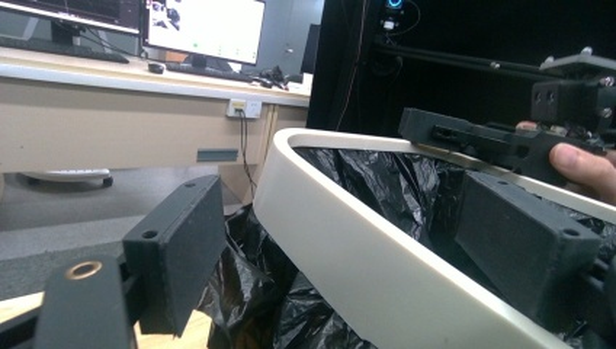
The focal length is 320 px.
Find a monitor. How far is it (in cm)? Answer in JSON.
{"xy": [204, 28], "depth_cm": 169.3}
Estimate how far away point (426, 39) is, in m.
1.318
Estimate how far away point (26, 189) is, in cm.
162.8
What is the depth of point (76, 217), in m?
1.505
